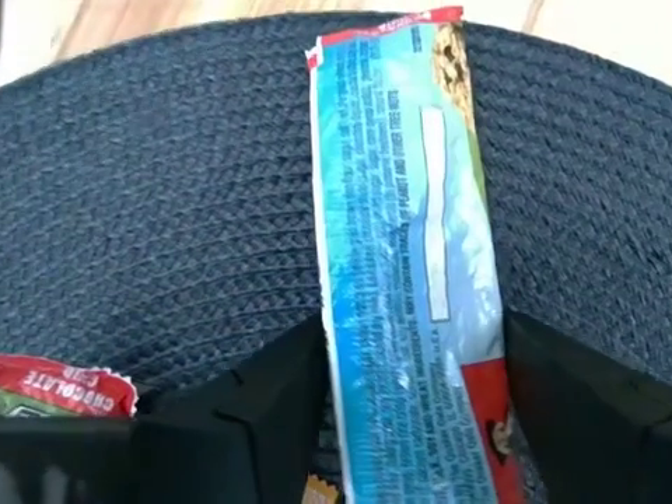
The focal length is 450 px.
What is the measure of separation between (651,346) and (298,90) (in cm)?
11.5

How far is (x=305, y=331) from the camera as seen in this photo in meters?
0.095

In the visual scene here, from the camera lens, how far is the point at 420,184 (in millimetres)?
97

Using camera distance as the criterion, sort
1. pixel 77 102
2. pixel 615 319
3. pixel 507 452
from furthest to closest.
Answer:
pixel 77 102 → pixel 615 319 → pixel 507 452

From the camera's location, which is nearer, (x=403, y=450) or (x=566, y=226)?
(x=403, y=450)

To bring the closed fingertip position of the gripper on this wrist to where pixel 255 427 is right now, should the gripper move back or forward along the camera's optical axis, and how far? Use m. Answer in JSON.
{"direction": "back", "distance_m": 0.048}

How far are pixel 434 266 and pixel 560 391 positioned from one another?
0.112ft

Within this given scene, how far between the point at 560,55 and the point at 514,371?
88 mm

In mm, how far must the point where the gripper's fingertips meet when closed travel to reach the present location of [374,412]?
23

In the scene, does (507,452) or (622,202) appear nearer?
(507,452)

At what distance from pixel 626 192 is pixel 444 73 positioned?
2.32 inches

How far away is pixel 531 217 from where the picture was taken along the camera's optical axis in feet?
0.378

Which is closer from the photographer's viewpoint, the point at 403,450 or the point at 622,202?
the point at 403,450

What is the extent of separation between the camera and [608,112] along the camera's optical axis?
0.383 ft

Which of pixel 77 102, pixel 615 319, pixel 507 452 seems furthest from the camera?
pixel 77 102

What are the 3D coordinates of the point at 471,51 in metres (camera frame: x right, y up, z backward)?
(0.037, 0.055, -0.122)

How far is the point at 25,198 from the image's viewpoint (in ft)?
0.420

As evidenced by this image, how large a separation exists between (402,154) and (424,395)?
0.051 meters

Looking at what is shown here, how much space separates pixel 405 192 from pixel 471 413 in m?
0.048

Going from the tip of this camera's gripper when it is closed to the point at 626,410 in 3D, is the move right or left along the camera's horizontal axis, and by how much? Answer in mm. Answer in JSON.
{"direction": "right", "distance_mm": 19}

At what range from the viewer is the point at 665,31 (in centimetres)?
11.9

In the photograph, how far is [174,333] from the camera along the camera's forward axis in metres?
0.121

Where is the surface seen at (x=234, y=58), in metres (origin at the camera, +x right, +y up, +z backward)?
(-0.028, 0.053, -0.128)

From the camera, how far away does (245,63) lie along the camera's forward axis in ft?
0.420

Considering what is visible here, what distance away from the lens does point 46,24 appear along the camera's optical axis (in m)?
0.138

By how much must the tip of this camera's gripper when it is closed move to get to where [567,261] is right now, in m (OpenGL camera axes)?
(0.040, 0.018, -0.005)

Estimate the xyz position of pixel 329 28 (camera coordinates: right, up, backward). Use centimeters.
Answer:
(-0.1, 6.1, -12.6)
